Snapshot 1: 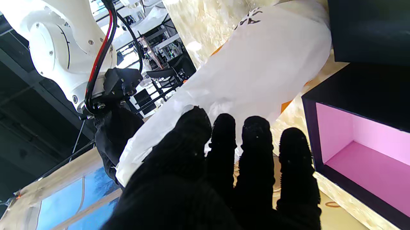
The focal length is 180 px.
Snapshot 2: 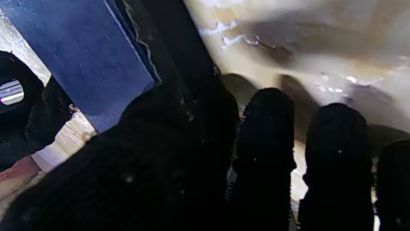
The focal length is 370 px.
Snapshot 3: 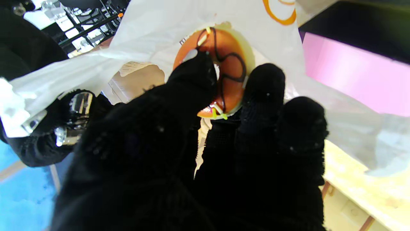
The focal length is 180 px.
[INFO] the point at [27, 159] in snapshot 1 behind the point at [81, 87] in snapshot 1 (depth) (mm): 2705
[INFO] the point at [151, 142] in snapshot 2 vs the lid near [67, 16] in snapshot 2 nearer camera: point at [151, 142] in snapshot 2
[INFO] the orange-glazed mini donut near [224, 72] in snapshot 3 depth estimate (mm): 117
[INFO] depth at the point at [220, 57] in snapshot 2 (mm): 145
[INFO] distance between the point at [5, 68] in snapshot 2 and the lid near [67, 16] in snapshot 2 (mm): 142
